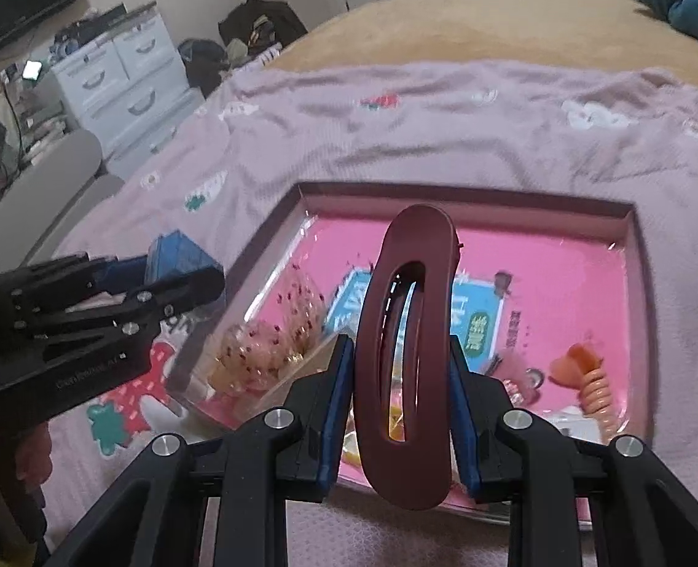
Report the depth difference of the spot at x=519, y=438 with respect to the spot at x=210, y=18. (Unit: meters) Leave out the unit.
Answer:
-1.643
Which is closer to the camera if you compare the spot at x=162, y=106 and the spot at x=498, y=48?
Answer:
spot at x=498, y=48
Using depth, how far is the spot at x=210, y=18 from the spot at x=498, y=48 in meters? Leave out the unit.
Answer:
1.938
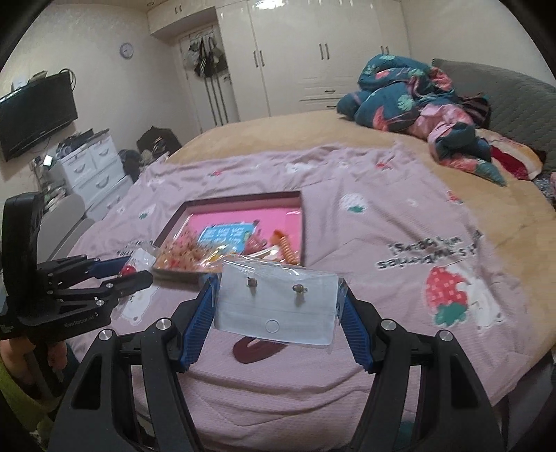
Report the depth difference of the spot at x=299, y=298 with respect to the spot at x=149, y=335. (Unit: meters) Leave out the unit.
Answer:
0.044
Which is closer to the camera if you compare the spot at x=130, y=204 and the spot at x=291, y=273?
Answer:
spot at x=291, y=273
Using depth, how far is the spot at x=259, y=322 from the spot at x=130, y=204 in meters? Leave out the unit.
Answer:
0.752
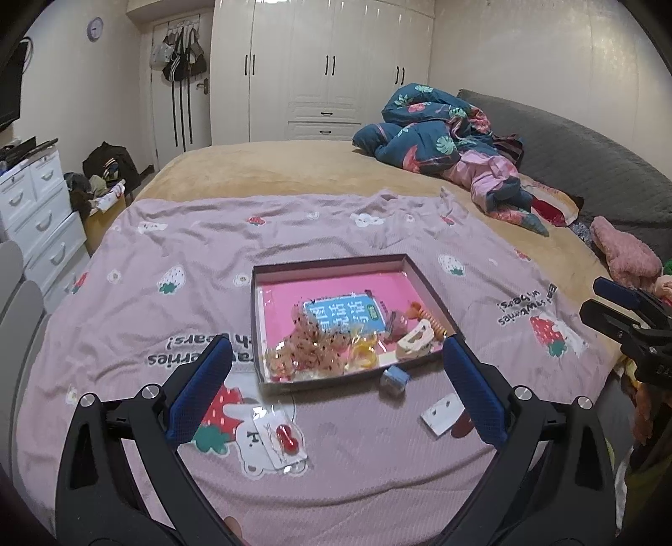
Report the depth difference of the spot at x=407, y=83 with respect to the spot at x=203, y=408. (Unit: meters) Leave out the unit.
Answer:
2.226
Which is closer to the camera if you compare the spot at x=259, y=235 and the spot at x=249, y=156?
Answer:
spot at x=259, y=235
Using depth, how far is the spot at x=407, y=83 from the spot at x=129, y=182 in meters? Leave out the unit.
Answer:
2.937
